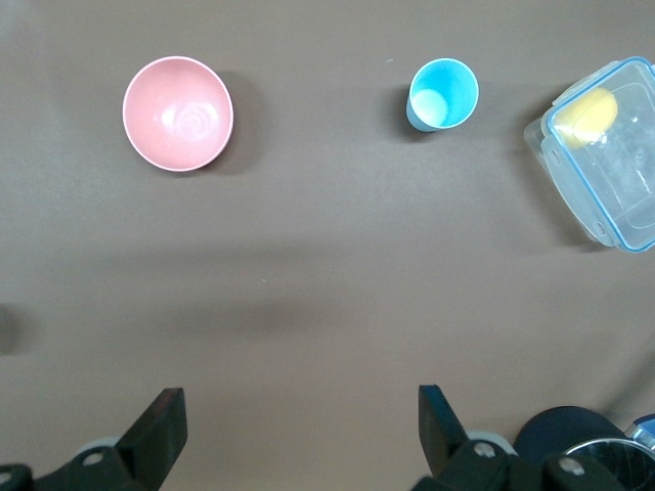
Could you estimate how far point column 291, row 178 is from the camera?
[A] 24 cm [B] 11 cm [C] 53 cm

[C] 53 cm

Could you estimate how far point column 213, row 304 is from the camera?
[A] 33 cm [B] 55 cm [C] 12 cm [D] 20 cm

[B] 55 cm

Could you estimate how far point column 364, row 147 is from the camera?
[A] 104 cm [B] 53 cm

[B] 53 cm

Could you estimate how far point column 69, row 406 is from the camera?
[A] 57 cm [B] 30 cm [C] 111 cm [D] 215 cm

[A] 57 cm

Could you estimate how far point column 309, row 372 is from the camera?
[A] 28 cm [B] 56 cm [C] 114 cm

[B] 56 cm

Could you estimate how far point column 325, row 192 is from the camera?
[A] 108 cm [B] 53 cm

[B] 53 cm

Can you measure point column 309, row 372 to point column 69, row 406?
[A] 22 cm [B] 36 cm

[B] 36 cm

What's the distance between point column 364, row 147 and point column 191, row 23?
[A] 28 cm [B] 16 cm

[A] 28 cm

